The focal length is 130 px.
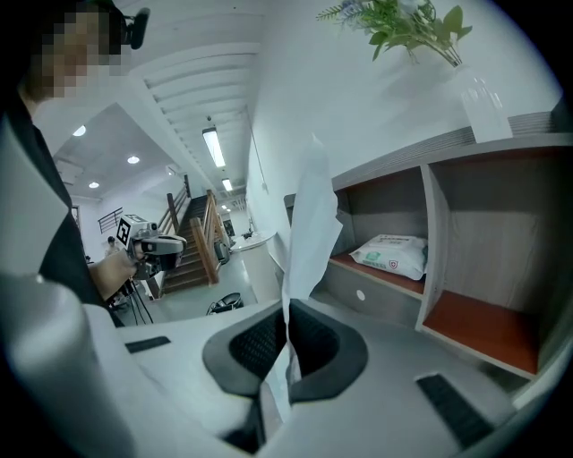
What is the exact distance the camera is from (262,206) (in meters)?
2.160

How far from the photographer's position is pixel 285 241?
148.3 centimetres

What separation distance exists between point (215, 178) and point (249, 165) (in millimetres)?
1828

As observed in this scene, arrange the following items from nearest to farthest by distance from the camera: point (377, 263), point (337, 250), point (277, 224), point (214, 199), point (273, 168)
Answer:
point (377, 263) < point (337, 250) < point (273, 168) < point (277, 224) < point (214, 199)

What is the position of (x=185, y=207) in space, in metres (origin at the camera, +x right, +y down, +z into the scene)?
(-3.775, -0.862, 4.280)

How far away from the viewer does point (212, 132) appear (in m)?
1.382

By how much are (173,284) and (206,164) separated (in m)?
2.689

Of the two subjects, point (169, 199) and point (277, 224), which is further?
point (169, 199)

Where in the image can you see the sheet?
(309,233)

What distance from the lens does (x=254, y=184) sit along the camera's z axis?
2370mm

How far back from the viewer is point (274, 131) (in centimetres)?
89.0

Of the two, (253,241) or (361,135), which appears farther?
(253,241)

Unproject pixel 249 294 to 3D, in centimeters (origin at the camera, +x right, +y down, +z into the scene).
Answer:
(-53.6, 90.3, 174.6)

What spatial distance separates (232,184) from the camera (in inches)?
156.52

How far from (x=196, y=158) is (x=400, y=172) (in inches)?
128.96

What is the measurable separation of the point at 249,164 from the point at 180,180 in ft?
12.917

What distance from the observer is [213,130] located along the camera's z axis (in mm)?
1362

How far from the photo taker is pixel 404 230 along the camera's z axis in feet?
0.929
